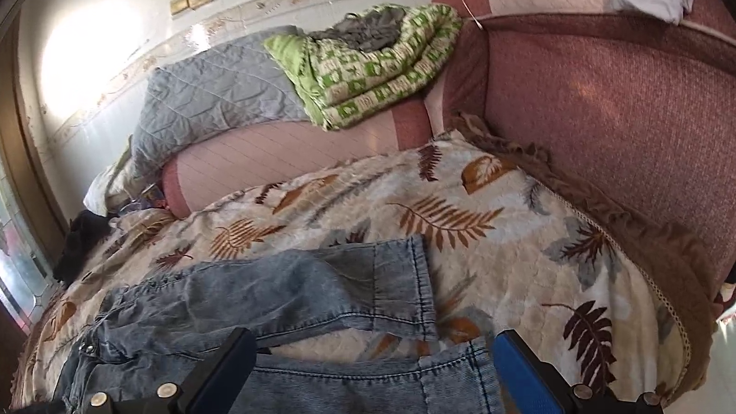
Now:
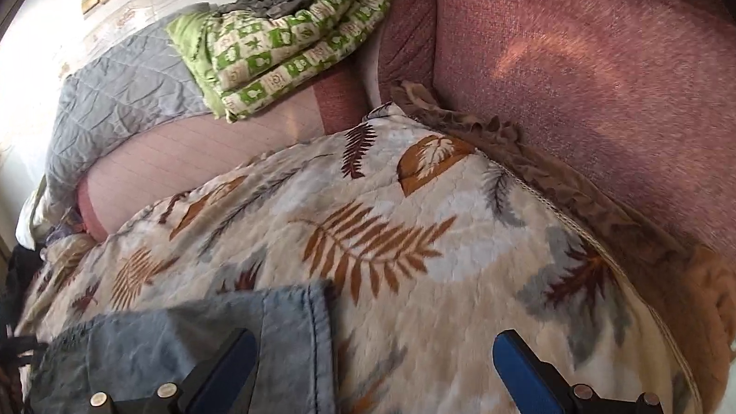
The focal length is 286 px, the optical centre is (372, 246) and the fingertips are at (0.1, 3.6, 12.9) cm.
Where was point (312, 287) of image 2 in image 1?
[413, 237]
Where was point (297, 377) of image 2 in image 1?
[405, 288]
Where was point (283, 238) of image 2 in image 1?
[383, 213]
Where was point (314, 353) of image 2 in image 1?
[416, 274]
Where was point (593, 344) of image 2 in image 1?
[595, 279]
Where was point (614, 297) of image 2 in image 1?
[609, 255]
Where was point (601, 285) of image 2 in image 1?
[600, 248]
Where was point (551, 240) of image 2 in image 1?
[567, 224]
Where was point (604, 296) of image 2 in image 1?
[602, 254]
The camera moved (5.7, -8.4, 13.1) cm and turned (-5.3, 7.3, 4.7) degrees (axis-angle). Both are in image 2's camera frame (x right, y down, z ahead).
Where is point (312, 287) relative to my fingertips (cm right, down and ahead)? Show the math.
Same point in image 1: (413, 237)
Lens distortion: small
With the camera's turn undone = (413, 237) rotated by (5.3, -7.3, -4.7) degrees = (375, 209)
Shift in y = 209 - 287 = -78 px
Pixels from centre = 209 - 246 = -37 px
Depth = (focal length * move down - pixels from centre * move ahead) / shift = (286 * (-8.4) - (-37) * 13.1) / (-78) = (-2402.4 - (-484.7)) / (-78) = -1917.7 / (-78) = 24.6 cm
Right of the camera ≈ -5.3 cm
Down from the camera ≈ 3.6 cm
From the fingertips = (right, down, depth) - fingertips = (-5.3, 3.6, 24.6) - (0.1, 3.6, 12.9) = (-5.4, 0.0, 11.7) cm
Between the fingers? no
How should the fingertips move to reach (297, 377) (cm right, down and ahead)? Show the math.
Same point in image 1: (405, 288)
Lens distortion: too large to triangulate
Depth by eye ≈ 19.5 cm
Right of the camera ≈ -5.7 cm
Down from the camera ≈ 9.9 cm
From the fingertips = (right, down, depth) - fingertips = (-5.7, 9.9, 19.5) - (0.1, 3.6, 12.9) = (-5.8, 6.3, 6.6) cm
Between the fingers? no
